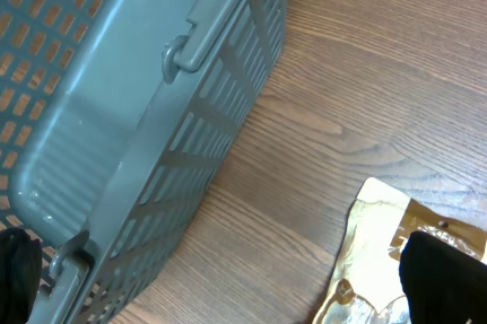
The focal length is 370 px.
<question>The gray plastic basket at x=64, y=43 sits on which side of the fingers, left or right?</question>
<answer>left</answer>
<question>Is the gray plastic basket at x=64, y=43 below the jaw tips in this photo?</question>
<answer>no</answer>
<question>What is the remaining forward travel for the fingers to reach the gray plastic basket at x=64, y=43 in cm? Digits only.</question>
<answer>36.3</answer>
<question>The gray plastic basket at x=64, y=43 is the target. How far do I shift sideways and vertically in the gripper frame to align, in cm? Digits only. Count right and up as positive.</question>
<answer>[-17.5, -3.6]</answer>
